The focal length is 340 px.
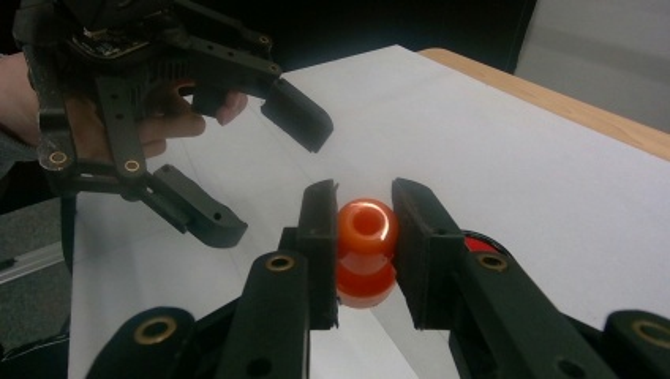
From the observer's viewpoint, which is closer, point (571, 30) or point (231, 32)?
point (231, 32)

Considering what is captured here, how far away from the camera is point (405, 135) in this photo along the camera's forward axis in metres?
0.378

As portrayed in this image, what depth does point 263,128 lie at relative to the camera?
40.1 cm

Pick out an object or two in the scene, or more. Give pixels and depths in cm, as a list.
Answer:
- orange stamp (364, 251): 9.0 cm

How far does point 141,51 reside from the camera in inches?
5.74

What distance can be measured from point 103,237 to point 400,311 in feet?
0.791

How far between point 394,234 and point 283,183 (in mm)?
241

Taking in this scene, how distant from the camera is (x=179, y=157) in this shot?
36.2 centimetres

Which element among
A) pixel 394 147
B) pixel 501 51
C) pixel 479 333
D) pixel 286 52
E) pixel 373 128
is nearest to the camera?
pixel 479 333

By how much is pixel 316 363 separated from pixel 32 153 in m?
0.202

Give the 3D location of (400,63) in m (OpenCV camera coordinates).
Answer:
(0.102, -0.193, 0.528)

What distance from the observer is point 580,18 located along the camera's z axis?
1335 millimetres

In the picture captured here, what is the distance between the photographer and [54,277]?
3.470 feet

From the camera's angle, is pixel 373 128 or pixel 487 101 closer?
pixel 373 128

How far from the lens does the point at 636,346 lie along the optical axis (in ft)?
0.166

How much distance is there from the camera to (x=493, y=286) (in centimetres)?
6.1

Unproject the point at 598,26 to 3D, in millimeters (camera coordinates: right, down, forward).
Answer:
(1009, -624, 1305)

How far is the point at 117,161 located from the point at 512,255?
250 mm
